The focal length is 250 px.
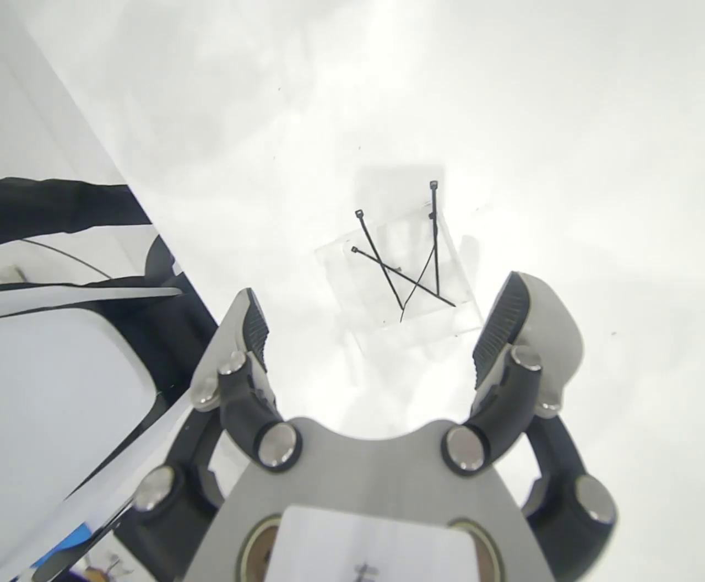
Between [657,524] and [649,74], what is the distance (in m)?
0.350

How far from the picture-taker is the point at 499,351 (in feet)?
0.267

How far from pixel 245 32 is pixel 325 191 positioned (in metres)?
0.128

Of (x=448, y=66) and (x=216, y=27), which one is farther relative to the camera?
(x=216, y=27)

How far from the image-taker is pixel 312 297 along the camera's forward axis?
0.759 feet

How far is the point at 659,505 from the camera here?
0.665ft

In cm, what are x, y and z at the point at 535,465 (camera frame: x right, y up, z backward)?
(14.6, -17.5, -22.2)

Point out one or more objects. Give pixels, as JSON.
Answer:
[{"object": "clear square plastic tray", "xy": [410, 330]}]

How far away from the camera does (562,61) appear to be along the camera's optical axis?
0.150m

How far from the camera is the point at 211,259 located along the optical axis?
9.72 inches

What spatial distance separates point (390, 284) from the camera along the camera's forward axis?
0.210 meters

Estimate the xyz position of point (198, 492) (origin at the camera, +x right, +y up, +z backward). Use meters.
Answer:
(-0.045, -0.056, -0.063)

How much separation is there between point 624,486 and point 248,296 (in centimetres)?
33.3

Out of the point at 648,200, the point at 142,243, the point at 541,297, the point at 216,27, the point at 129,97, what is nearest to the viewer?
the point at 541,297

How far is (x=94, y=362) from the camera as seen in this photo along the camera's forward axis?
0.235m

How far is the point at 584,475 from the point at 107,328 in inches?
15.17

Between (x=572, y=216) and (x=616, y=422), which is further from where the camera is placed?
(x=616, y=422)

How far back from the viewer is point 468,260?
191 mm
